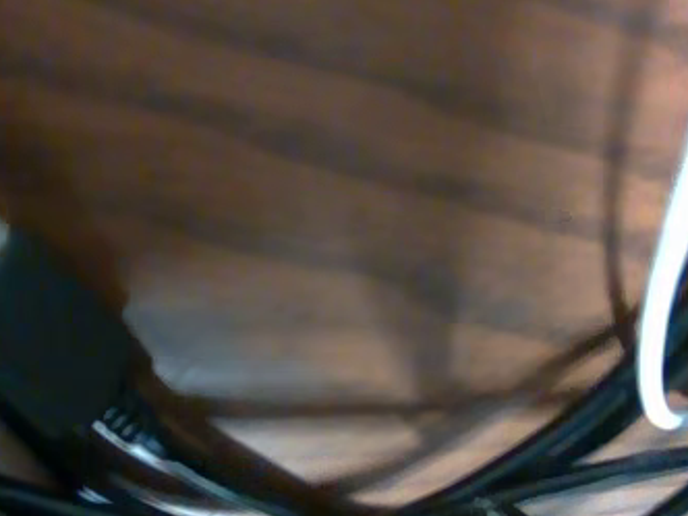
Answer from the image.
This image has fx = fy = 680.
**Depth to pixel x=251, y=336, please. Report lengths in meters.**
0.092

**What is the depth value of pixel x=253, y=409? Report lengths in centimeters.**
9.6

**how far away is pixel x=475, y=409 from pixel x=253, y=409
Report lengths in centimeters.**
3.8

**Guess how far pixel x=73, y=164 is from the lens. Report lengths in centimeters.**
7.5

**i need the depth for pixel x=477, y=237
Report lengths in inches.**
4.0

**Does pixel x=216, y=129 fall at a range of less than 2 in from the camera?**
Nope.

